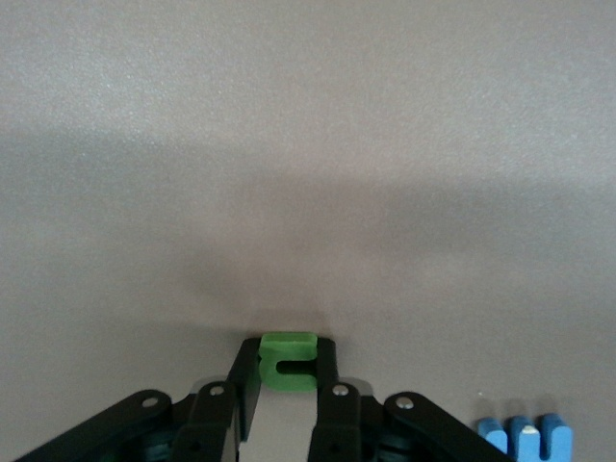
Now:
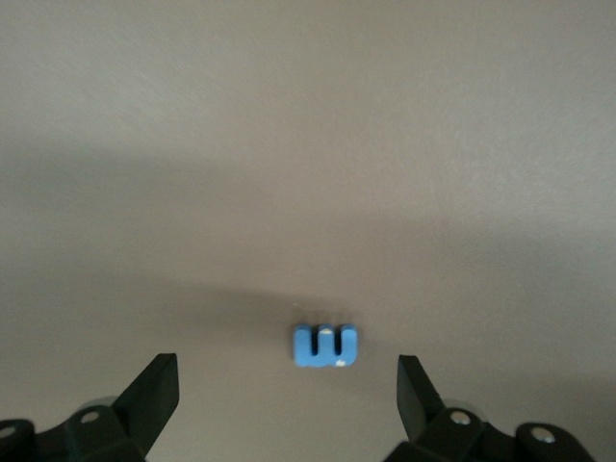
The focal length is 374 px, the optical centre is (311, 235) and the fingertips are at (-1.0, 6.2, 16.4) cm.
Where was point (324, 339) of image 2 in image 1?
[525, 441]
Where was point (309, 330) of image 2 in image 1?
[501, 426]
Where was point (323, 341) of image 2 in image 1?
[524, 443]
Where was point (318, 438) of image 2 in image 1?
out of view
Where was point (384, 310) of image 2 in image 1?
[603, 393]
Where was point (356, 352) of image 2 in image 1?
[570, 452]
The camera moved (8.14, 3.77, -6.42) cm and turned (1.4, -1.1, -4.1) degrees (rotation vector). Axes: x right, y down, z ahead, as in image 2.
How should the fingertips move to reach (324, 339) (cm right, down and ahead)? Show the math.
Same point in image 1: (525, 441)
Lens distortion: small
Corrected for the turn = (525, 441) rotated by (-1.4, 1.1, 4.1) degrees = (522, 471)
Parallax in x = 522 - 324 = 198 px
Pixels from centre = 522 - 311 = 211 px
Depth = (focal length * move right - pixels from centre * move ahead) / parallax = (374 * 8.14 - 211 * (-6.42)) / 198 = (3044.36 - (-1354.62)) / 198 = 4398.98 / 198 = 22.2 cm
Right of the camera = (x - centre x) * depth / focal length = (324 - 311) * 22.2 / 374 = 0.8 cm
Down from the camera = (y - centre y) * depth / focal length = (339 - 235) * 22.2 / 374 = 6.2 cm
Offset = (right, down, depth) - fingertips = (0.8, 6.2, 22.2) - (-1.0, 6.2, 16.4) = (1.8, 0.0, 5.8) cm
Would the fingertips close on that exact spot? no
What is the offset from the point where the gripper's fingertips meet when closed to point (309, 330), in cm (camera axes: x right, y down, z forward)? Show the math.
Same point in image 1: (501, 426)
Lens distortion: small
Corrected for the turn = (501, 426) rotated by (-1.4, 1.1, 4.1) degrees = (498, 453)
Parallax in x = 498 - 309 = 189 px
Pixels from centre = 498 - 311 = 187 px
Depth = (focal length * move right - pixels from centre * move ahead) / parallax = (374 * 8.14 - 187 * (-6.42)) / 189 = (3044.36 - (-1200.54)) / 189 = 4244.9 / 189 = 22.5 cm
Right of the camera = (x - centre x) * depth / focal length = (309 - 311) * 22.5 / 374 = -0.1 cm
Down from the camera = (y - centre y) * depth / focal length = (330 - 235) * 22.5 / 374 = 5.7 cm
Offset = (right, down, depth) - fingertips = (-0.1, 5.7, 22.5) - (-1.0, 6.2, 16.4) = (0.9, -0.5, 6.1) cm
Would the fingertips close on that exact spot? no
